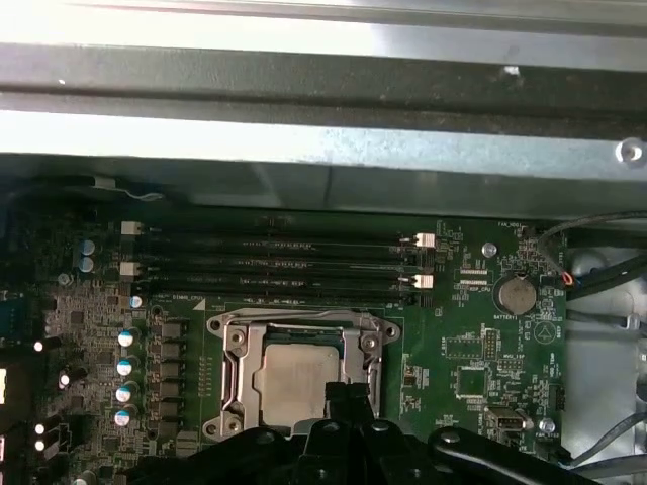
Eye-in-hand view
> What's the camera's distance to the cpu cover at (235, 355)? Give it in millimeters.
About 211 mm from the camera.
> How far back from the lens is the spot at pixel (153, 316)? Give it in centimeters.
Roughly 21.4 cm.
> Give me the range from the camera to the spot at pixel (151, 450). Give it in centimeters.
I'd estimate 21.2 cm.
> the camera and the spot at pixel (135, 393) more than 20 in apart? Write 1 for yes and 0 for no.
0
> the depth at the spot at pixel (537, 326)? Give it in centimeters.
21.7 cm, roughly.
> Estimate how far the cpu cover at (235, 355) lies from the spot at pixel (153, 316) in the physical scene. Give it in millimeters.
About 49 mm.
